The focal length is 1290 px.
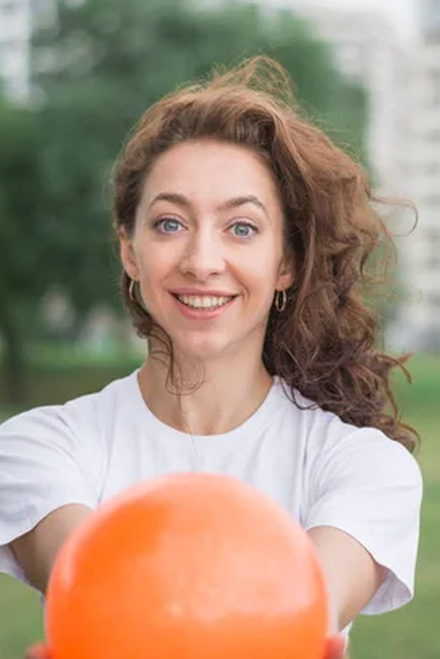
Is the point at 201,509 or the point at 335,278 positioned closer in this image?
the point at 201,509

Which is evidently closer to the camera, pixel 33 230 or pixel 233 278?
pixel 233 278

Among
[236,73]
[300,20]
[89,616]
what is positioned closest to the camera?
[89,616]

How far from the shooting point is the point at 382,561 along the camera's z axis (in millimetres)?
2279

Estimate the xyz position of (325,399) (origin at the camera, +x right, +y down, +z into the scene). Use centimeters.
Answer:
(22, 14, 262)

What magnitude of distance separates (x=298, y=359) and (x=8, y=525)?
27.7 inches

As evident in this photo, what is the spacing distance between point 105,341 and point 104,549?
69.6m

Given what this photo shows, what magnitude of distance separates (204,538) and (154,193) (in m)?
0.79

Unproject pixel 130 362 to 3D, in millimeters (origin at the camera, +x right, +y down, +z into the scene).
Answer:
(-2606, 961, 37375)

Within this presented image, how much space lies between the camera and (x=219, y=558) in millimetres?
1876

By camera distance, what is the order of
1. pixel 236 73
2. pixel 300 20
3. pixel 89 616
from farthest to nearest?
pixel 300 20
pixel 236 73
pixel 89 616

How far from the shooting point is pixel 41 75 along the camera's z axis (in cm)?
2653

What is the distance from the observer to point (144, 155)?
2.56m

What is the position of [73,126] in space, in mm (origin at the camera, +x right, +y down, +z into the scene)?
(-2778, -3852, 24325)

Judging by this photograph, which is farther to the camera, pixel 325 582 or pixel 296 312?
pixel 296 312

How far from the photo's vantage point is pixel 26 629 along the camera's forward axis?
8469 millimetres

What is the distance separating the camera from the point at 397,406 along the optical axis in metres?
2.83

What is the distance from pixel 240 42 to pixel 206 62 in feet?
2.58

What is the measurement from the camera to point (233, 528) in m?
1.90

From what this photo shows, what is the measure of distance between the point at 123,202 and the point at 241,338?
40cm

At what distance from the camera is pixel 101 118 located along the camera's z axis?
79.2 feet

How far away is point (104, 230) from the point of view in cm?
2443

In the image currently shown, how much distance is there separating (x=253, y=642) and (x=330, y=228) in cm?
102
